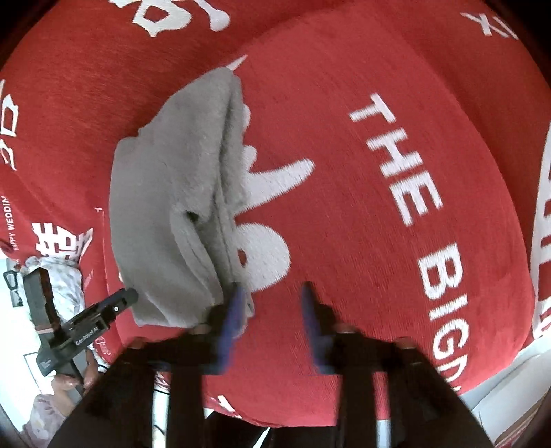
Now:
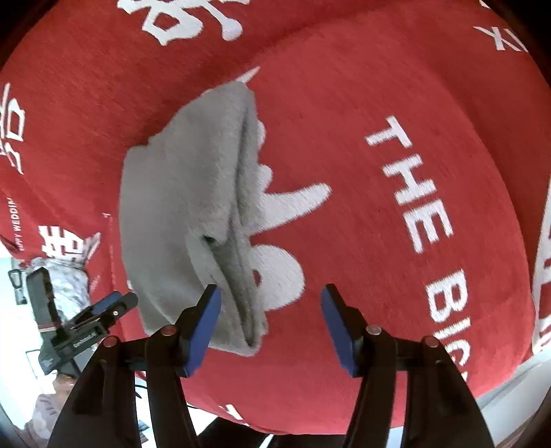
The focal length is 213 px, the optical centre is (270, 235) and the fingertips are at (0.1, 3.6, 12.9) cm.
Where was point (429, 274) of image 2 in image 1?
[420, 248]
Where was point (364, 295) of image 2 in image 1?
[352, 270]
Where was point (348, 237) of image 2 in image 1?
[334, 211]
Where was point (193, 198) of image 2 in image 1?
[178, 177]
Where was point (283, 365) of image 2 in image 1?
[271, 348]
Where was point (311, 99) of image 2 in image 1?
[296, 81]
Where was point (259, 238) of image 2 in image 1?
[244, 217]
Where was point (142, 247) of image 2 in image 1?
[130, 235]
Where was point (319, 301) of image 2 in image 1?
[304, 279]
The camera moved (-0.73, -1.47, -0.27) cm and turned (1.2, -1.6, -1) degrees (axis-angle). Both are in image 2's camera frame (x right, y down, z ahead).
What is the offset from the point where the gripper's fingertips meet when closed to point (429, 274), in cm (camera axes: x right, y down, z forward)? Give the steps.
Same point in image 1: (420, 248)
Lens distortion: too large to triangulate
Depth ≈ 11.4 cm
Right of the camera ≈ 10.9 cm
Down from the camera ≈ 2.7 cm
Offset = (right, down, depth) − fingertips = (10.9, 2.7, 11.4) − (0.1, 3.6, 12.9) = (10.8, -0.9, -1.5) cm
Between the fingers? no
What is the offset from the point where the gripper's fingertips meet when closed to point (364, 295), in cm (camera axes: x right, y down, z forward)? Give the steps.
Same point in image 1: (352, 270)
Lens distortion: too large to triangulate
Depth ≈ 13.7 cm
Right of the camera ≈ 6.7 cm
Down from the camera ≈ 4.3 cm
Offset = (right, down, depth) − fingertips = (6.7, 4.3, 13.7) − (0.1, 3.6, 12.9) = (6.6, 0.7, 0.8) cm
Between the fingers? no
